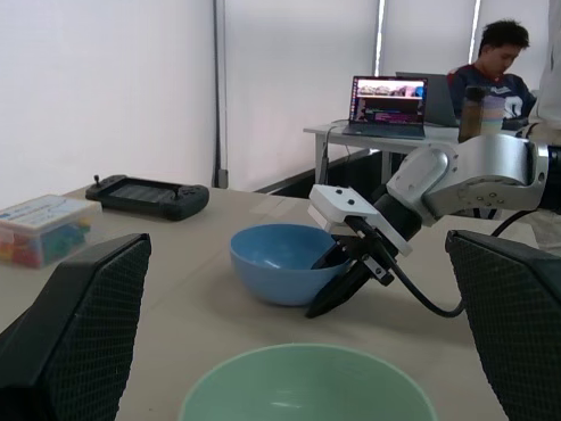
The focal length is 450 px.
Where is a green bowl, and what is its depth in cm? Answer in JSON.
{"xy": [289, 411], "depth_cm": 31.5}
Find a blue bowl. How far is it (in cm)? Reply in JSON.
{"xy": [272, 256], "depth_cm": 54.5}
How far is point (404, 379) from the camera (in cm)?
27.5
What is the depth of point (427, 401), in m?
0.255
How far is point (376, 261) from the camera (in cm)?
40.6
